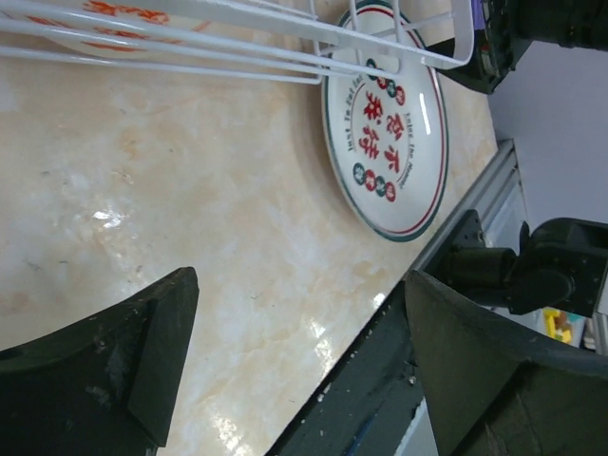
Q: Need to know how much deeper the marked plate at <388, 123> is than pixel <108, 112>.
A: 17.9cm.
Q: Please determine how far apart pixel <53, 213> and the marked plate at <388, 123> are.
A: 28.5cm.
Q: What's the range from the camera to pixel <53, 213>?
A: 17.8cm.
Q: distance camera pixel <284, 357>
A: 27.9cm.
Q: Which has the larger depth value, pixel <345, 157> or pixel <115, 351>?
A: Pixel <345, 157>.
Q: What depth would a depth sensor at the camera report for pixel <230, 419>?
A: 24.5cm.
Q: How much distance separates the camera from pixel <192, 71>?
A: 23.0cm.
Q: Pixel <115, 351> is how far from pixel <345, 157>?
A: 25.9cm.
